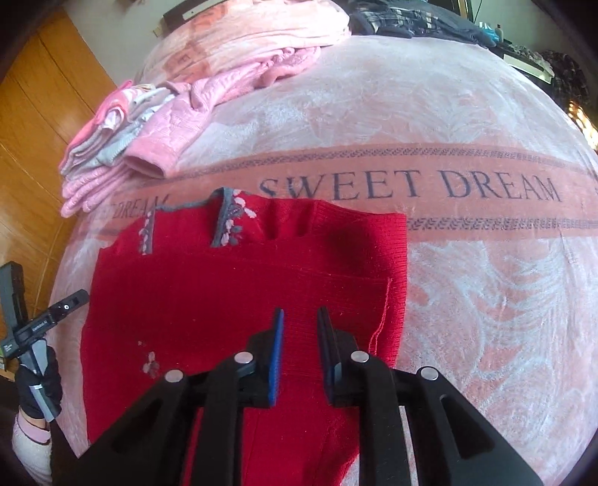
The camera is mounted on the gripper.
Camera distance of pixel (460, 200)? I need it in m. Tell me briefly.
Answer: Approximately 0.188 meters.
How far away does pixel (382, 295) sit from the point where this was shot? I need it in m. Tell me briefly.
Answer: Pixel (382, 295) sits about 0.157 meters away.
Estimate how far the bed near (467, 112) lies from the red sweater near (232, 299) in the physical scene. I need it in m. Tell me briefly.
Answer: The distance is about 0.433 meters.
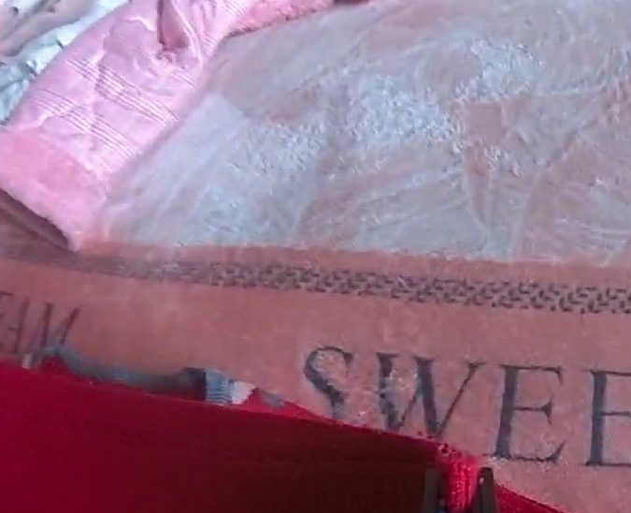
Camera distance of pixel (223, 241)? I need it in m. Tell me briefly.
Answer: Approximately 0.334 meters.
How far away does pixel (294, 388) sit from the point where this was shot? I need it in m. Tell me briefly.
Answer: Pixel (294, 388) sits about 0.253 meters away.
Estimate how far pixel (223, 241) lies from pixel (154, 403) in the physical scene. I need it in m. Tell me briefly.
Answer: The distance is about 0.165 meters.
